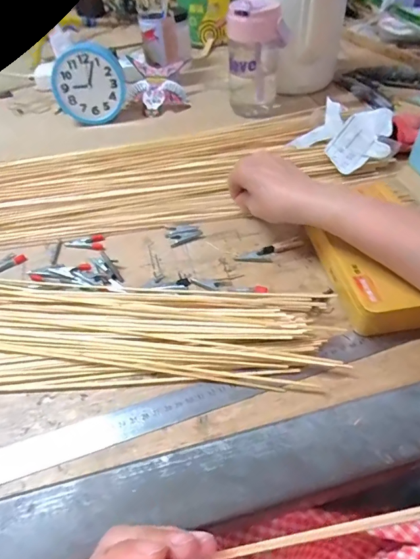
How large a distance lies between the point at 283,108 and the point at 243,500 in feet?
2.197

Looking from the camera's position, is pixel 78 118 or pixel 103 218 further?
pixel 78 118

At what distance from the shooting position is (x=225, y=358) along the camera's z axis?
35.3 cm

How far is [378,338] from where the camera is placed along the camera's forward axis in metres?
0.367

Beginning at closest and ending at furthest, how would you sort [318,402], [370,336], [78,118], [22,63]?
[318,402]
[370,336]
[78,118]
[22,63]

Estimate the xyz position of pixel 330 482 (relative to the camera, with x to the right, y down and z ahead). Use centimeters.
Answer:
(9.0, 15.3, 29.3)

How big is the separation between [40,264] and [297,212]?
29.9 centimetres

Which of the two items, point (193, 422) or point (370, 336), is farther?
point (370, 336)

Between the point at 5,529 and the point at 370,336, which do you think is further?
the point at 370,336

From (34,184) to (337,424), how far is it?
0.467 metres

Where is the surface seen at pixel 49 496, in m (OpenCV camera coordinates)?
(-0.121, 0.164, 0.293)

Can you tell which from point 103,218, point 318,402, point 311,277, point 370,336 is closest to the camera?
point 318,402

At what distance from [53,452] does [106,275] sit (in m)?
0.187

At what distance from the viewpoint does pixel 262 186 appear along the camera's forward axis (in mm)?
405

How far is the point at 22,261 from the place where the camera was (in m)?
0.465

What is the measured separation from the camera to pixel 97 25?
1051mm

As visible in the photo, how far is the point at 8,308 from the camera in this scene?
15.82 inches

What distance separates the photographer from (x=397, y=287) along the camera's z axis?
0.359m

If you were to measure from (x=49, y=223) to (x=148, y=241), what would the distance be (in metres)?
0.134

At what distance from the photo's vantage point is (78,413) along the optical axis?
33.9 centimetres

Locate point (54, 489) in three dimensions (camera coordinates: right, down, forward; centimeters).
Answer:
(-11.9, 16.0, 29.6)

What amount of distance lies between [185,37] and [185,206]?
1.539 ft

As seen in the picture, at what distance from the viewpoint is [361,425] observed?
31.4 centimetres
